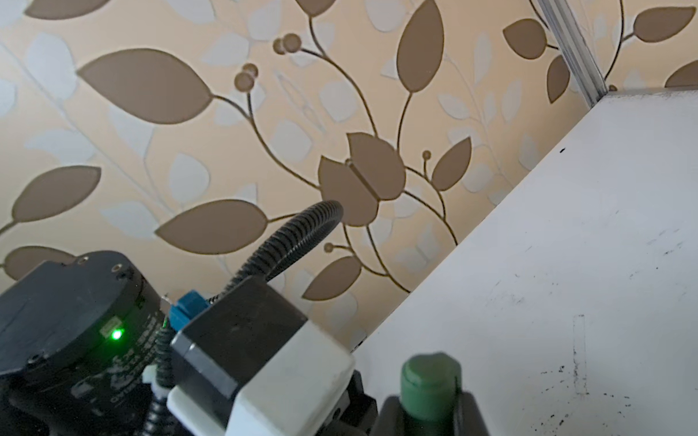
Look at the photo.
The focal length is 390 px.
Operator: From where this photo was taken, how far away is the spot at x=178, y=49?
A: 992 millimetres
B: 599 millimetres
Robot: B: 599 millimetres
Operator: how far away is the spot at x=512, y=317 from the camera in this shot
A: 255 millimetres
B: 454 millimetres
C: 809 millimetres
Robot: B: 454 millimetres
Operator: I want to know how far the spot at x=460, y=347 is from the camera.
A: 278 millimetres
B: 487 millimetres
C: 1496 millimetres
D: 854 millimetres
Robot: B: 487 millimetres
